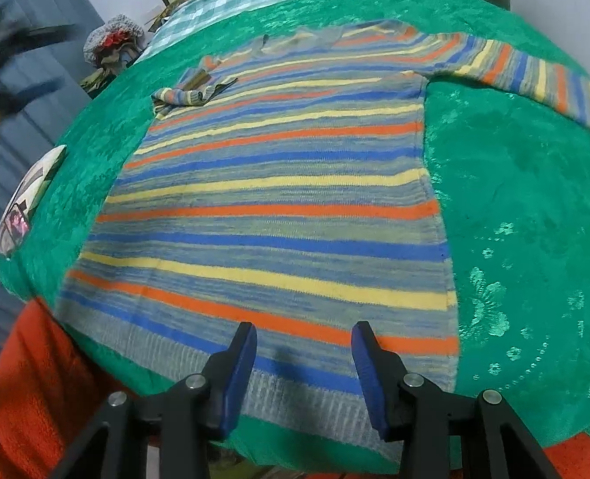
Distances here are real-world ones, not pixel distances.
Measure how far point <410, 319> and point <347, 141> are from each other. 14 centimetres
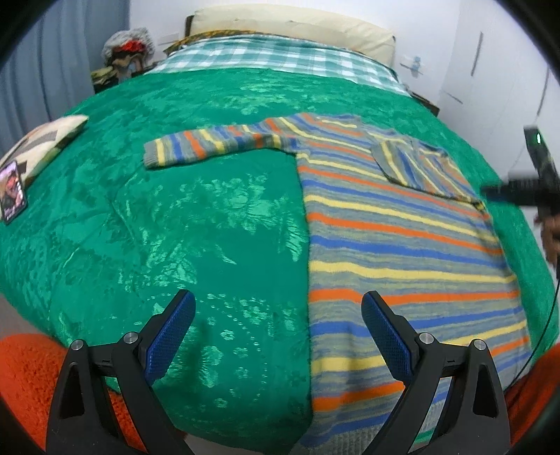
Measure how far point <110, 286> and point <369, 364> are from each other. 21 centimetres
